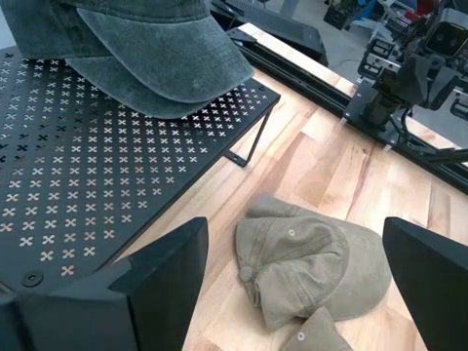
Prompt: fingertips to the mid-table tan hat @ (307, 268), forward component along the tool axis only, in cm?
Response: around 20.0 cm

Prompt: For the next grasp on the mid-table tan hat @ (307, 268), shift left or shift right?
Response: right

